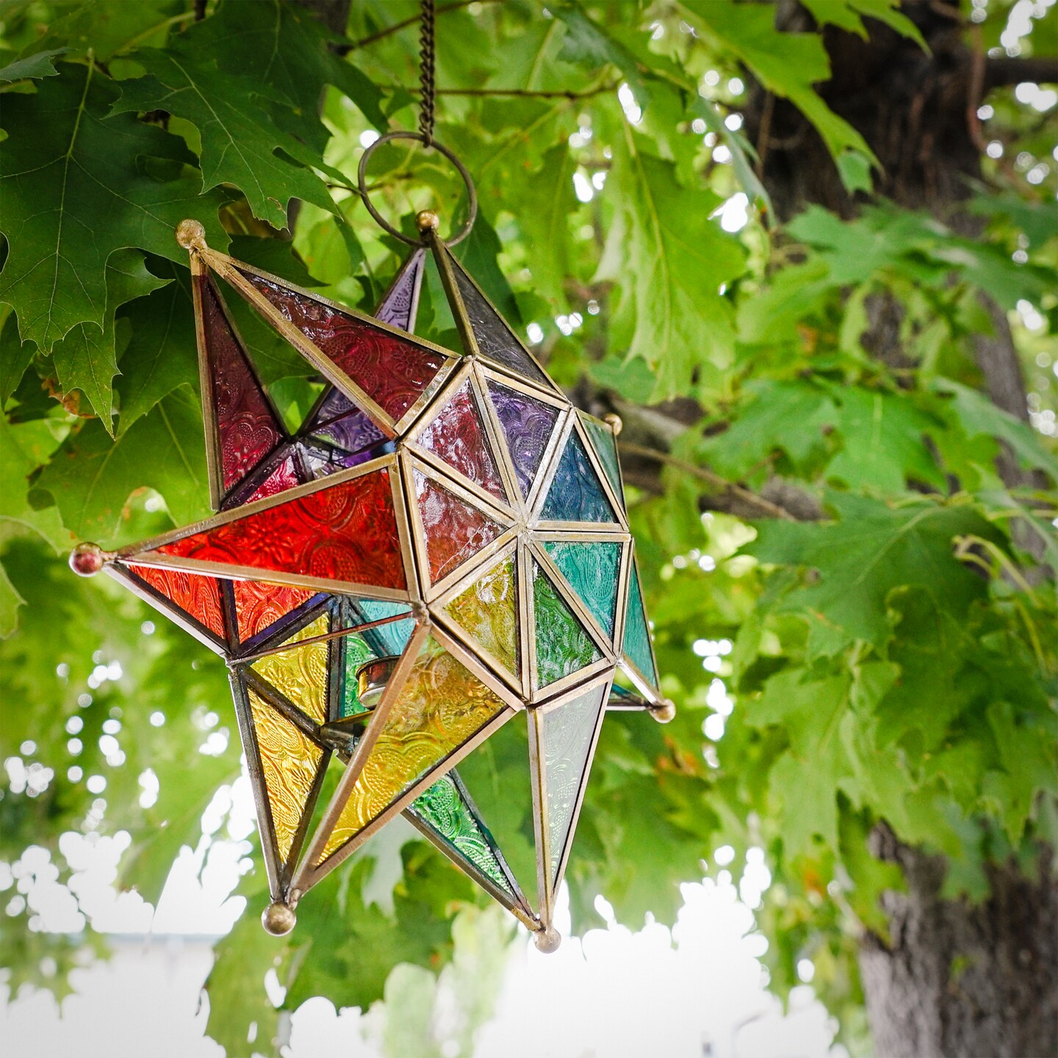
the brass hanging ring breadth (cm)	4.0
